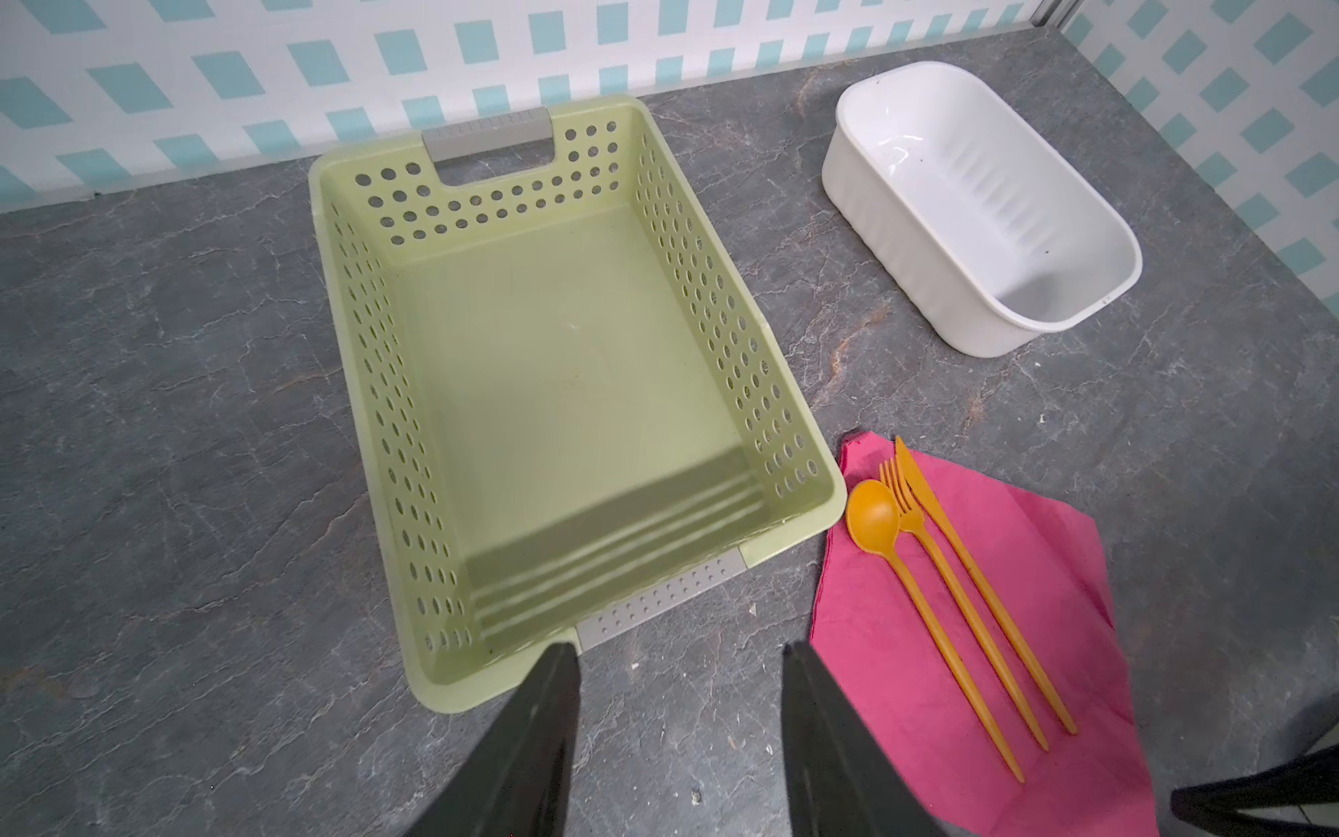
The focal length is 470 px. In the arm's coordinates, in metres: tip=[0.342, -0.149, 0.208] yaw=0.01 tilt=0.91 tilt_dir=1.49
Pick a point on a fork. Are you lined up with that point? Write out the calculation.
Fork: pixel (913, 518)
Where the gripper would land, going straight down: (635, 651)
Gap right in the image: about 0.185 m
Gap up in the image: about 0.074 m
Image right, in the arm's axes = (cos(yaw), sin(yaw)) = (cos(0.01), sin(0.01)) = (1.000, 0.010)
Image up, in the arm's axes = (-sin(yaw), cos(yaw)) = (-0.010, 1.000)
Move = gap right * image right + gap up * image up = 0.185 * (1.000, 0.010) + 0.074 * (-0.010, 1.000) = (0.184, 0.076) m
Goal = tip + move = (0.342, -0.149) + (0.184, 0.076) = (0.526, -0.073) m
Length of the move = sqrt(0.184^2 + 0.076^2) = 0.199 m
Lined up (within 0.02 m)? 0.199 >= 0.02, so no
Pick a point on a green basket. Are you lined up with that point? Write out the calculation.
Green basket: pixel (597, 457)
Where the gripper would land, going straight down: (635, 651)
Gap right in the image: about -0.029 m
Gap up in the image: about 0.108 m
Image right, in the arm's axes = (cos(yaw), sin(yaw)) = (cos(0.01), sin(0.01)) = (1.000, 0.010)
Image up, in the arm's axes = (-sin(yaw), cos(yaw)) = (-0.010, 1.000)
Move = gap right * image right + gap up * image up = -0.029 * (1.000, 0.010) + 0.108 * (-0.010, 1.000) = (-0.030, 0.108) m
Goal = tip + move = (0.342, -0.149) + (-0.030, 0.108) = (0.312, -0.041) m
Length of the move = sqrt((-0.030)^2 + 0.108^2) = 0.112 m
Lined up (within 0.02 m)? 0.112 >= 0.02, so no
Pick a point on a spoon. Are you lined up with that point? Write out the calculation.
Spoon: pixel (872, 507)
Where the gripper would land, going straight down: (635, 651)
Gap right in the image: about 0.150 m
Gap up in the image: about 0.079 m
Image right, in the arm's axes = (cos(yaw), sin(yaw)) = (cos(0.01), sin(0.01)) = (1.000, 0.010)
Image up, in the arm's axes = (-sin(yaw), cos(yaw)) = (-0.010, 1.000)
Move = gap right * image right + gap up * image up = 0.150 * (1.000, 0.010) + 0.079 * (-0.010, 1.000) = (0.149, 0.081) m
Goal = tip + move = (0.342, -0.149) + (0.149, 0.081) = (0.491, -0.068) m
Length of the move = sqrt(0.149^2 + 0.081^2) = 0.170 m
Lined up (within 0.02 m)? 0.170 >= 0.02, so no
